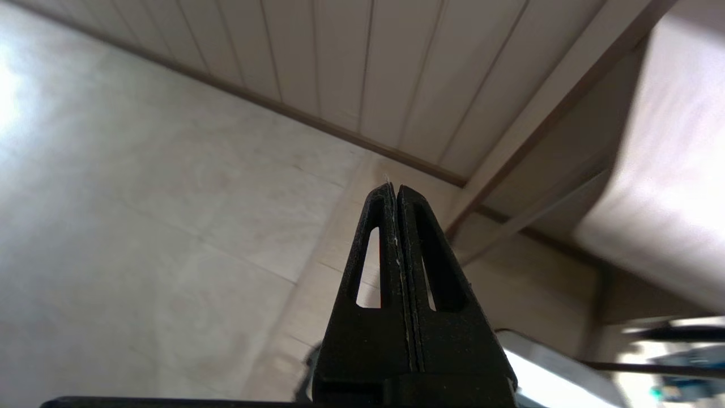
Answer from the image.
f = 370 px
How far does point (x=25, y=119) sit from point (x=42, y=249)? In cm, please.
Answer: 46.0 cm
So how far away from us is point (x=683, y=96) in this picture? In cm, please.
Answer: 30.2 cm
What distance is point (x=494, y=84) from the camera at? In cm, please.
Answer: 74.9 cm
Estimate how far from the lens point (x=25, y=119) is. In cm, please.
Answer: 116.0 cm
